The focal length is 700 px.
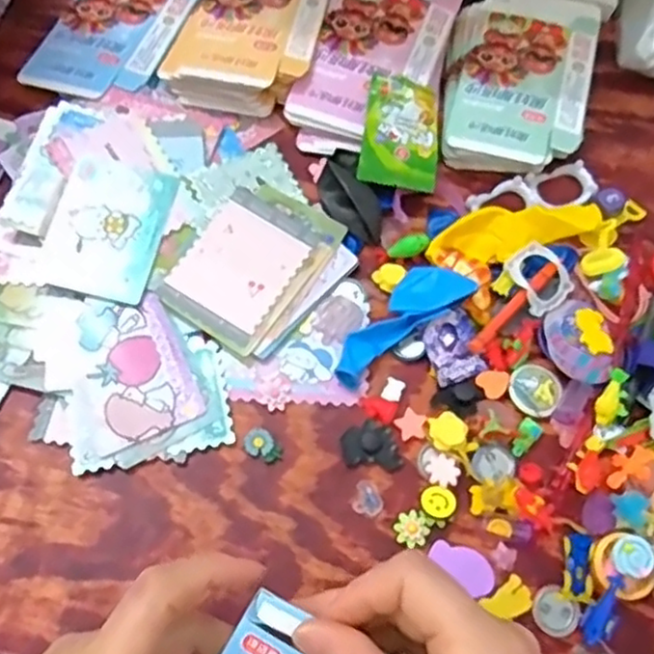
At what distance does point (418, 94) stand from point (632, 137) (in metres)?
0.155

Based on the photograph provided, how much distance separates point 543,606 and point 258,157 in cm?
31.4

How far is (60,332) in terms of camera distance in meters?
0.404

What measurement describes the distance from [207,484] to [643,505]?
23.4 centimetres

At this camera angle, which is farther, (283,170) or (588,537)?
(283,170)

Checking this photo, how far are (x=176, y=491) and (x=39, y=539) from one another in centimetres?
7.5

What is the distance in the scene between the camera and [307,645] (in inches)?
10.44

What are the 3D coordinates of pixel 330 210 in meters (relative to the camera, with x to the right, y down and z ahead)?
(0.002, -0.074, 0.448)

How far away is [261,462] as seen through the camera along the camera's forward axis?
388mm

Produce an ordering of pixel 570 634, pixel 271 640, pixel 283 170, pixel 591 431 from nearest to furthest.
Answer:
pixel 271 640
pixel 570 634
pixel 591 431
pixel 283 170

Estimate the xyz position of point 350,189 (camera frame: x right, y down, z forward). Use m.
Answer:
(0.015, -0.085, 0.433)

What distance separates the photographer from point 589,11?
497 millimetres

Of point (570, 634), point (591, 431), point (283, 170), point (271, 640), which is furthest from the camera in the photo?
point (283, 170)

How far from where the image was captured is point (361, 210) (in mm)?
435

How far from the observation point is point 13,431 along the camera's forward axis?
391 mm

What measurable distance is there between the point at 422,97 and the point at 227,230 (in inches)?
6.04

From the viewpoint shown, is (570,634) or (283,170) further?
(283,170)

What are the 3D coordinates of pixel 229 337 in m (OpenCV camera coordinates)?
(-0.057, 0.006, 0.407)

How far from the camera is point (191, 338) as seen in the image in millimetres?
411

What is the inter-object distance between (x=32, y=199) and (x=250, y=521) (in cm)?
23.3

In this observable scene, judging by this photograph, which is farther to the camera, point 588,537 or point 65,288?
point 65,288

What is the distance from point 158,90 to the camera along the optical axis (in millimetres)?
477

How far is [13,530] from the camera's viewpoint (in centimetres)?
37.1
